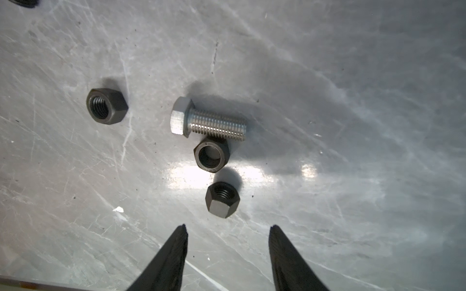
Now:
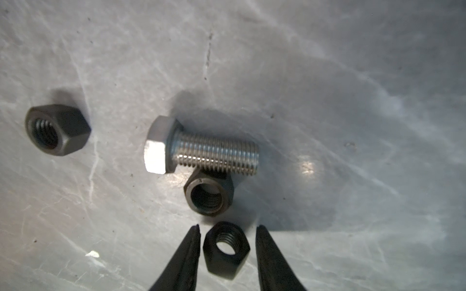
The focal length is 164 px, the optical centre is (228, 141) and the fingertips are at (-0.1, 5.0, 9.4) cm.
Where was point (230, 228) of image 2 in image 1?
[225, 186]
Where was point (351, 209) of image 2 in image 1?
[316, 173]
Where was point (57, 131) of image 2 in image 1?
[108, 106]
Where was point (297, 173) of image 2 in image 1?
[276, 144]
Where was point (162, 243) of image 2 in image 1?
[174, 199]
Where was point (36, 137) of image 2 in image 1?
[93, 110]
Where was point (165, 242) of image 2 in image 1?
[176, 199]
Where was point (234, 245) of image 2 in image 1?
[228, 196]
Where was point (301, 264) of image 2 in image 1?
[280, 219]
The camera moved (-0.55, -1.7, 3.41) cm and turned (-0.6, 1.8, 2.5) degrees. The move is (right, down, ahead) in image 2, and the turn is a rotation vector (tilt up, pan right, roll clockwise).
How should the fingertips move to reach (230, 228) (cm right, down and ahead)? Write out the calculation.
In image 1: (225, 186)
Lens distortion: small
Corrected for the turn = (225, 186) rotated by (0.6, -1.8, -2.5) degrees = (222, 184)
Shift in y = 184 − 228 = -44 px
Pixels from centre = 184 − 141 = 43 px
Depth = (focal length × move down − pixels from centre × move ahead) ÷ shift = (164 × (-1.7) − 43 × 3.41) ÷ (-44) = (-278.8 − 146.63) ÷ (-44) = -425.43 ÷ (-44) = 9.7 cm
Right of the camera ≈ 0.1 cm
Down from the camera ≈ 4.8 cm
Offset = (right, down, depth) − fingertips = (0.1, 4.8, 9.7) − (-0.1, 5.0, 9.4) = (0.2, -0.2, 0.3) cm
Between the fingers? yes
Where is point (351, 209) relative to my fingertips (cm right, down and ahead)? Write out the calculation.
In image 1: (316, 173)
Lens distortion: small
Corrected for the turn = (316, 173) rotated by (0.6, -1.8, -2.5) degrees = (311, 167)
Shift in y = 167 − 209 = -42 px
Pixels from centre = 167 − 141 = 26 px
Depth = (focal length × move down − pixels from centre × move ahead) ÷ shift = (164 × (-1.7) − 26 × 3.41) ÷ (-42) = (-278.8 − 88.66) ÷ (-42) = -367.46 ÷ (-42) = 8.7 cm
Right of the camera ≈ 6.6 cm
Down from the camera ≈ 3.4 cm
Offset = (right, down, depth) − fingertips = (6.6, 3.4, 8.7) − (-0.1, 5.0, 9.4) = (6.7, -1.6, -0.7) cm
Between the fingers? no
